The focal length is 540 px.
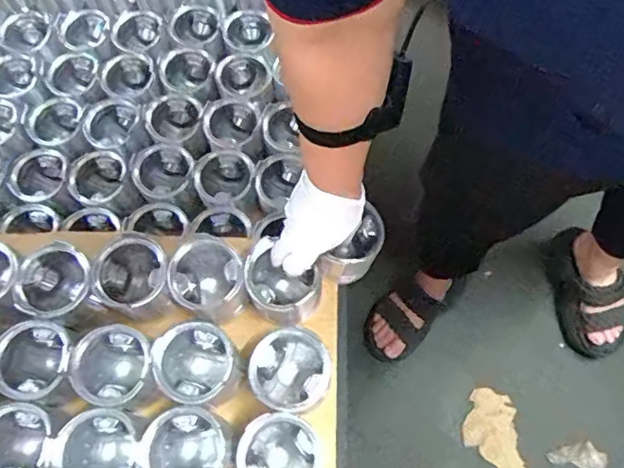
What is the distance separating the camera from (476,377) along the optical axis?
3.638ft

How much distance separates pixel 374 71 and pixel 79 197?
53.0cm

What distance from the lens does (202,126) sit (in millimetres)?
785

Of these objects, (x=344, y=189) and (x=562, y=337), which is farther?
(x=562, y=337)

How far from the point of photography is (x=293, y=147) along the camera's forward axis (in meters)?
0.78

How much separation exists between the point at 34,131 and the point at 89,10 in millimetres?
230

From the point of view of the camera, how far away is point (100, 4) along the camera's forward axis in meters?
0.90

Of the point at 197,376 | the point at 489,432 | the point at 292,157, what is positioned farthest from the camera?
the point at 489,432

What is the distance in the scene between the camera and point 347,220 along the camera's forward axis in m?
0.57

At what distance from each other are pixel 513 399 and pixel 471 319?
176 millimetres

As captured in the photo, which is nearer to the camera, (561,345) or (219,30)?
(219,30)

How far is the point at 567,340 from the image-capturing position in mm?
1104

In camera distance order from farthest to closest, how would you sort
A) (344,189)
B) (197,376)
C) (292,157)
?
(292,157), (197,376), (344,189)

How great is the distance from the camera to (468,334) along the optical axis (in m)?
1.14

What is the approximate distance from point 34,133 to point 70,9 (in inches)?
9.07

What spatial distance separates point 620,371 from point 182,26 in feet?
3.45

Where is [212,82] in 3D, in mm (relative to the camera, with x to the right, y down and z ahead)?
(-150, -228, 812)

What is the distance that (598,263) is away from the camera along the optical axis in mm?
1001

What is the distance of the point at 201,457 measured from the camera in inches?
22.76

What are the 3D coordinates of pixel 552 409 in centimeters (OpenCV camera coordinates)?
(48.0, 34.9, 107.7)

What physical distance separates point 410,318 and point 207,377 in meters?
0.58

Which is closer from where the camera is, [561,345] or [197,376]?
[197,376]

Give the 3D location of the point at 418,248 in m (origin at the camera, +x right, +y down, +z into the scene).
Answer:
(0.200, 0.028, 1.018)
